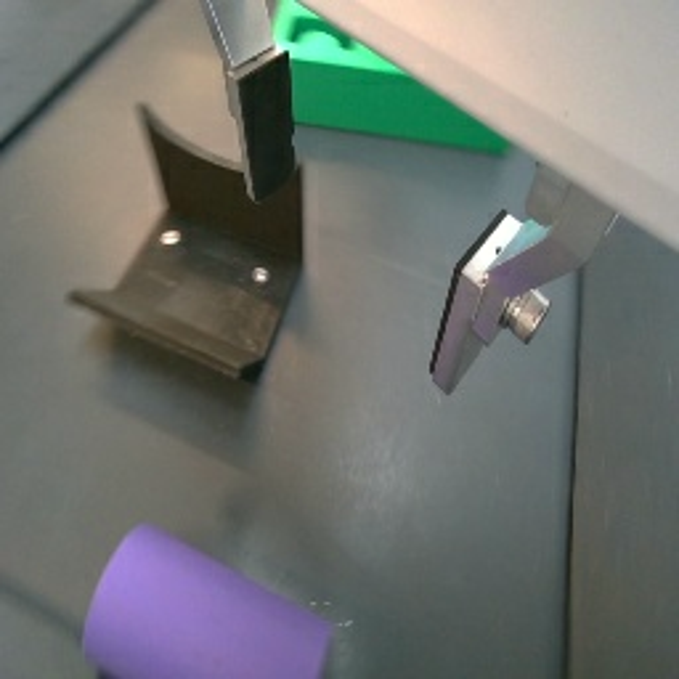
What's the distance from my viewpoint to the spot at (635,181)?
It's 6.2 centimetres away.
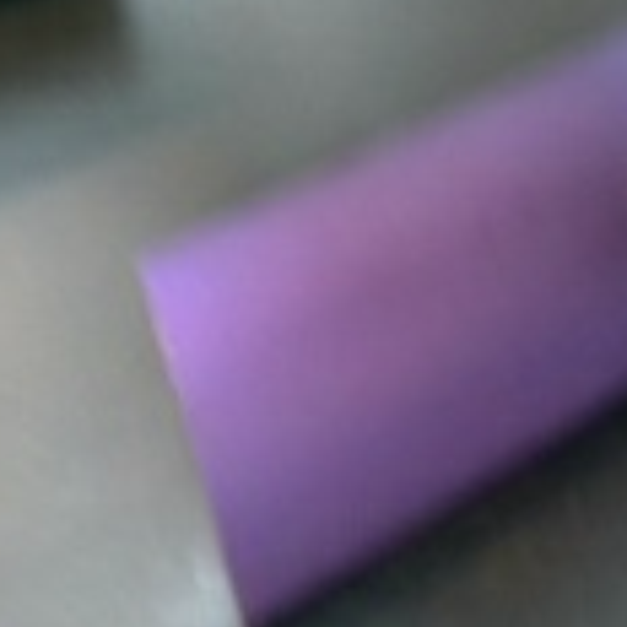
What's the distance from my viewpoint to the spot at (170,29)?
It's 21.5 centimetres away.
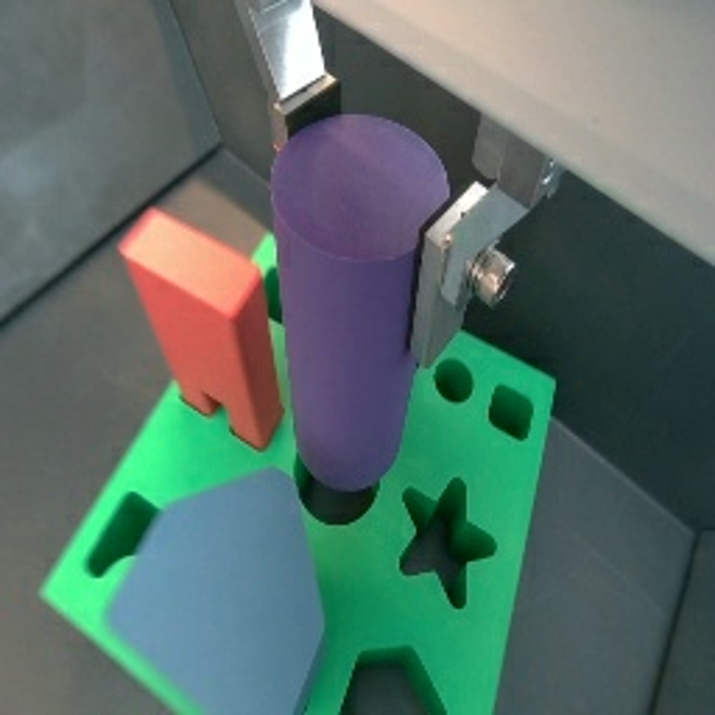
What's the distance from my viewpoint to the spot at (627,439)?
It's 31.0 centimetres away.
